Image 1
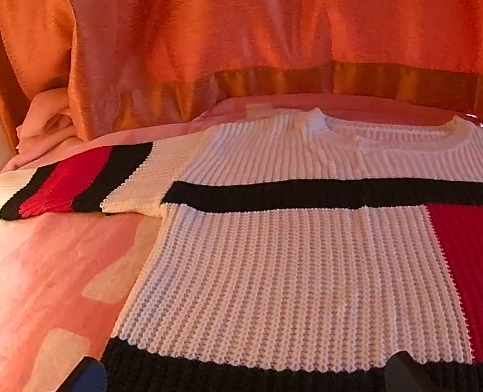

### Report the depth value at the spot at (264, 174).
about 35.2 cm

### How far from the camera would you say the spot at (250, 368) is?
about 17.4 cm

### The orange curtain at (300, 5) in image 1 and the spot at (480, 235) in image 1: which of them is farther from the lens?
the orange curtain at (300, 5) in image 1

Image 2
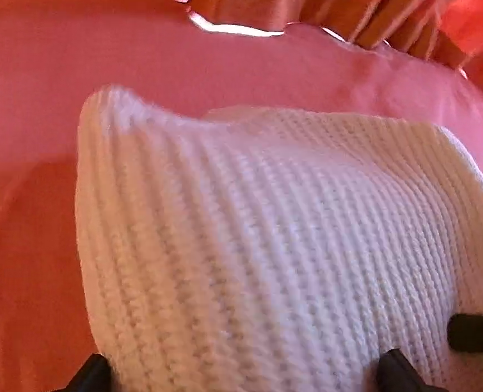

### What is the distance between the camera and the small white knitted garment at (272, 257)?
about 11.3 cm

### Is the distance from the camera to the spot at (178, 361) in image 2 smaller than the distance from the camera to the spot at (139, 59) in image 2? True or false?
true

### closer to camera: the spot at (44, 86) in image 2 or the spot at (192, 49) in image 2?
the spot at (44, 86) in image 2

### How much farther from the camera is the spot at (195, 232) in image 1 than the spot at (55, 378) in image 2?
16.0 cm

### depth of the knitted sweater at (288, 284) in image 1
about 22.5 cm

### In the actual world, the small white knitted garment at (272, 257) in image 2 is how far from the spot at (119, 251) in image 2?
about 5.1 cm

